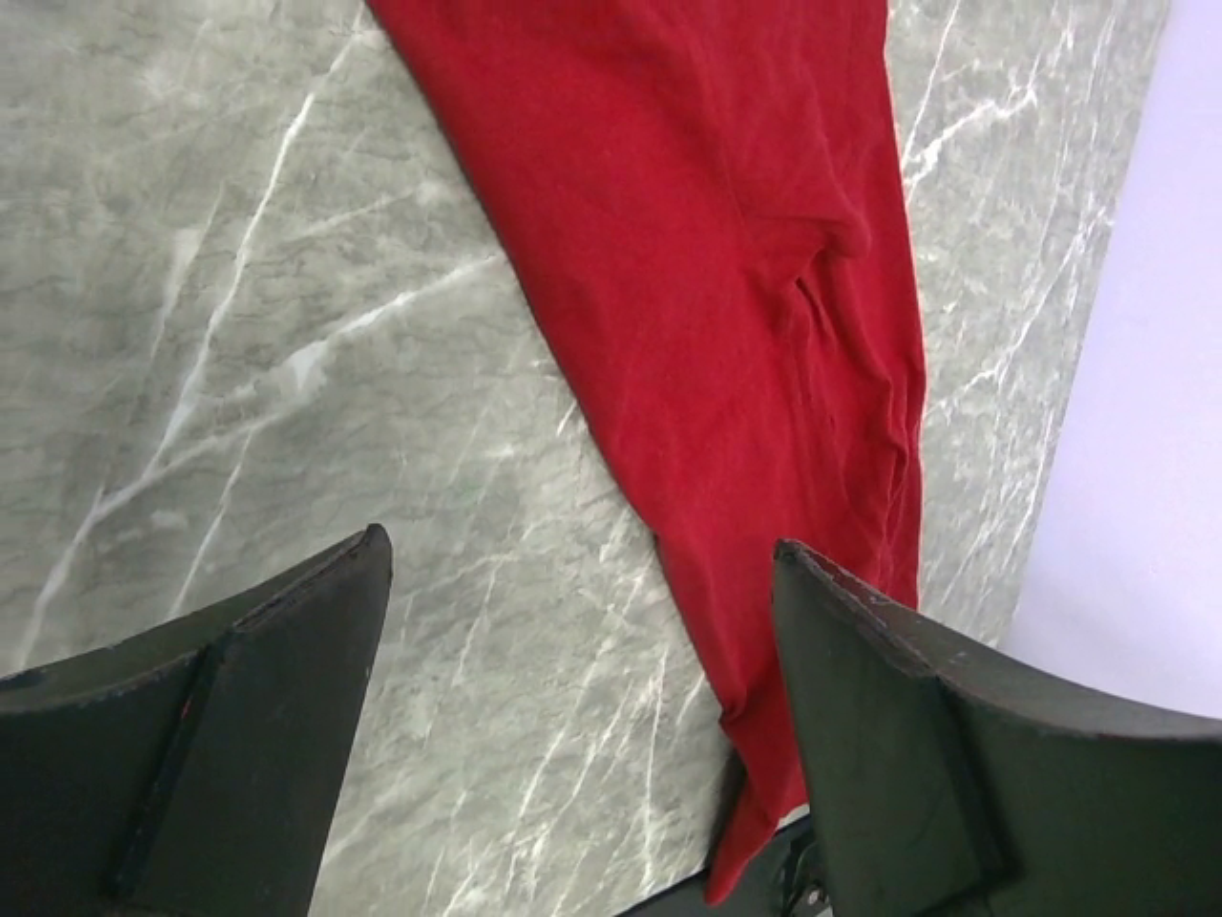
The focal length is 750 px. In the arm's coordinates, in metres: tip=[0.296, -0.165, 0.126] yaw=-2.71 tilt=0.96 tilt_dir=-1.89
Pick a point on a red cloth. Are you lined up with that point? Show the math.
Red cloth: at (680, 167)
Going straight down, the gripper lands at: (334, 454)
Offset right in the image ≈ 0.135 m
Offset up in the image ≈ 0.094 m
Image right, in the arm's axes = (cos(yaw), sin(yaw)) = (cos(-2.71), sin(-2.71)) = (-0.908, -0.418)
Image up, in the arm's axes = (-sin(yaw), cos(yaw)) = (0.418, -0.908)
Move = offset right · image right + offset up · image up = 0.135 · (-0.908, -0.418) + 0.094 · (0.418, -0.908) = (-0.083, -0.142) m
Target = tip + move = (0.296, -0.165) + (-0.083, -0.142) = (0.213, -0.307) m
Distance to move = √((-0.083)² + (-0.142)²) = 0.164 m
Lined up (within 0.02 m)? 0.164 ≥ 0.02, so no
